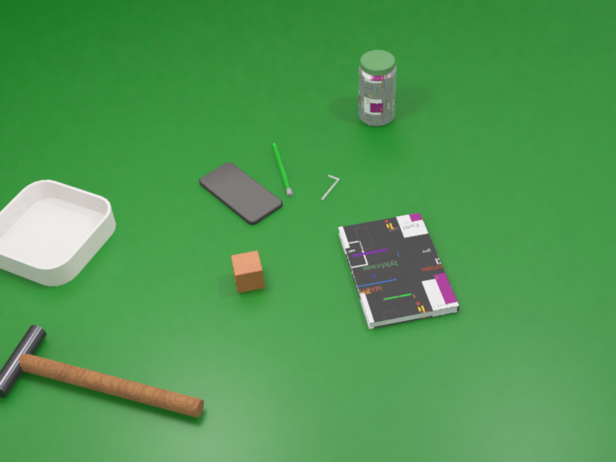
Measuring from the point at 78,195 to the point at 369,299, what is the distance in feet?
1.735

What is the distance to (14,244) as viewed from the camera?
54.79 inches

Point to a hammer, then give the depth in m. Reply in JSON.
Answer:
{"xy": [88, 378], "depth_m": 1.177}

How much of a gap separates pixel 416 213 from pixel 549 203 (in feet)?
0.734

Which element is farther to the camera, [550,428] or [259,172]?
[259,172]

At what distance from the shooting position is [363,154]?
4.962 feet

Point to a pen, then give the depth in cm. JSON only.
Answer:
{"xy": [282, 170], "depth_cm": 147.9}

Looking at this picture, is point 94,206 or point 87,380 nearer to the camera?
point 87,380

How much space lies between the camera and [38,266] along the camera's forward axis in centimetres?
130.4

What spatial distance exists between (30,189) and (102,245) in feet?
0.560

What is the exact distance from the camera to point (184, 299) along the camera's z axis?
4.263 ft

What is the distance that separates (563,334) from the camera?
4.012 feet

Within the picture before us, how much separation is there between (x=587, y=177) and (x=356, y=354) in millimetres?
538

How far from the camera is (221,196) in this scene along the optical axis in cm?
144.1

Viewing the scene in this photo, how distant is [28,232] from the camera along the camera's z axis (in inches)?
55.45

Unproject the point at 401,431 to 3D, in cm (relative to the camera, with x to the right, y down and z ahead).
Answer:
(12.4, 26.5, 112.6)

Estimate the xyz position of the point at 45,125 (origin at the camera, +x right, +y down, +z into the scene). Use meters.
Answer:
(-0.496, -0.198, 1.608)

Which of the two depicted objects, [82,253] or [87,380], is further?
[82,253]

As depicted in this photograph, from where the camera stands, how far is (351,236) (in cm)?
135.5
